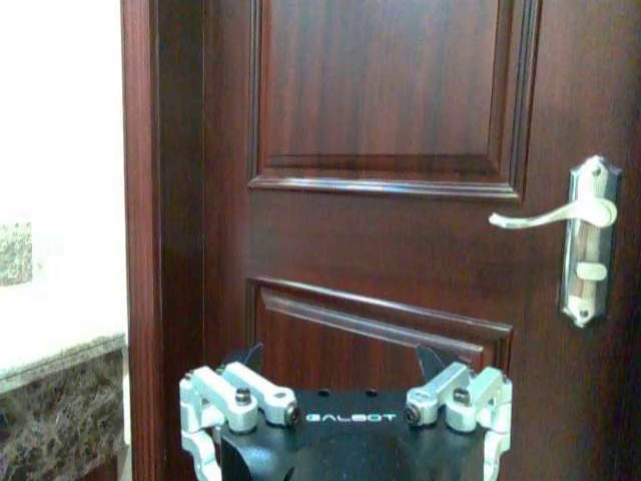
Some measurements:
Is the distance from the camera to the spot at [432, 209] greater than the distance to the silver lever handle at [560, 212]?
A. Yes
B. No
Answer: A
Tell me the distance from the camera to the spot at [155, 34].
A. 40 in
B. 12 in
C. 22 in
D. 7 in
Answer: C
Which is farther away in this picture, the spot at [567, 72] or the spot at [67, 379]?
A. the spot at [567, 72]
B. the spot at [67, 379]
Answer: B
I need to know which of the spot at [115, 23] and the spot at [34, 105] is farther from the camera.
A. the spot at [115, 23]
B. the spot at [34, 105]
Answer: B
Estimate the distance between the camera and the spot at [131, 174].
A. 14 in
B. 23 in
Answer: B
